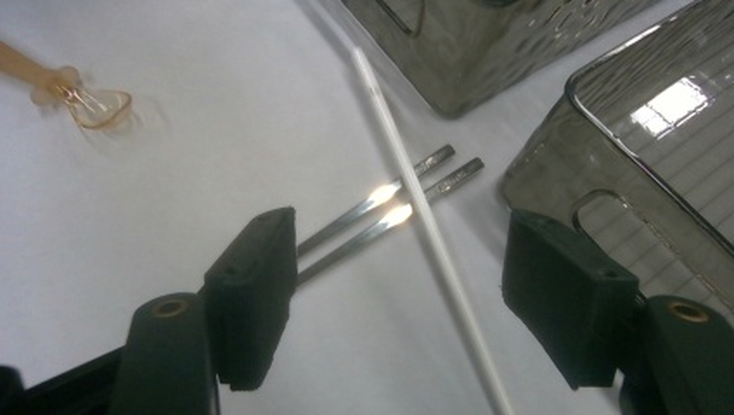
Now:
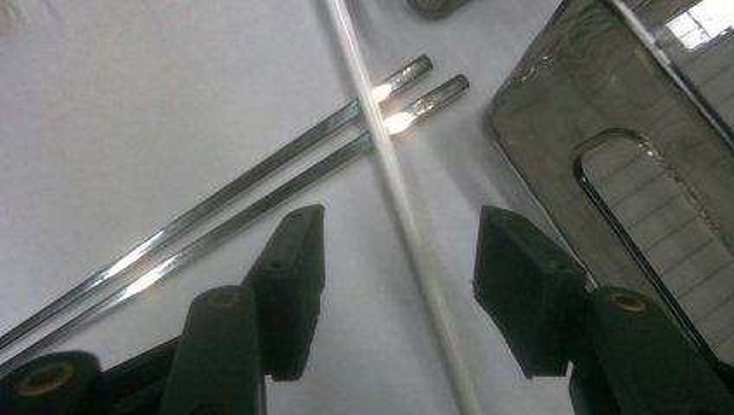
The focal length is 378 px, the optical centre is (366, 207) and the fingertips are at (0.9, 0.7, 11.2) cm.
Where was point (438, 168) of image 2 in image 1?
[466, 229]
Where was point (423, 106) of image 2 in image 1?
[450, 181]
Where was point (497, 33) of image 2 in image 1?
[501, 129]
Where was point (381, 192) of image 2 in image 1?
[422, 249]
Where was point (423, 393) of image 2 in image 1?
out of view
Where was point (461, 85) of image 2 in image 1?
[477, 165]
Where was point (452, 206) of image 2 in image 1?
[479, 258]
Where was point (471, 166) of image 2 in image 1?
[491, 227]
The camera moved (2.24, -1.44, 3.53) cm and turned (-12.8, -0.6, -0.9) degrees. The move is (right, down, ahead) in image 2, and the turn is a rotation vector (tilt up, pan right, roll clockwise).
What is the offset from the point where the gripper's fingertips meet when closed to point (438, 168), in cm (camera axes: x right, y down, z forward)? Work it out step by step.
In image 1: (466, 229)
Lens distortion: small
Corrected for the turn = (466, 229) rotated by (12.8, 0.6, 0.9) degrees = (472, 146)
Parallax in x = 472 - 438 = 34 px
Pixels from centre = 472 - 366 = 106 px
Depth = (focal length · move right - pixels from centre · move ahead) / parallax = (378 · 2.24 - 106 · 3.53) / 34 = (846.72 - 374.18) / 34 = 472.54 / 34 = 13.9 cm
Right of the camera = (x - centre x) · depth / focal length = (438 - 366) · 13.9 / 378 = 2.6 cm
Down from the camera = (y - centre y) · depth / focal length = (168 - 207) · 13.9 / 378 = -1.4 cm
Offset = (right, down, depth) - fingertips = (2.6, -1.4, 13.9) - (0.9, 0.7, 11.2) = (1.7, -2.1, 2.7) cm
Between the fingers? no
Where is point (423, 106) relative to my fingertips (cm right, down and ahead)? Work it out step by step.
In image 1: (450, 181)
Lens distortion: small
Corrected for the turn = (450, 181) rotated by (12.8, 0.6, 0.9) degrees = (459, 95)
Parallax in x = 459 - 423 = 36 px
Pixels from centre = 459 - 366 = 93 px
Depth = (focal length · move right - pixels from centre · move ahead) / parallax = (378 · 2.24 - 93 · 3.53) / 36 = (846.72 - 328.29) / 36 = 518.43 / 36 = 14.4 cm
Right of the camera = (x - centre x) · depth / focal length = (423 - 366) · 14.4 / 378 = 2.2 cm
Down from the camera = (y - centre y) · depth / focal length = (106 - 207) · 14.4 / 378 = -3.8 cm
Offset = (right, down, depth) - fingertips = (2.2, -3.8, 14.4) - (0.9, 0.7, 11.2) = (1.3, -4.5, 3.2) cm
Between the fingers? no
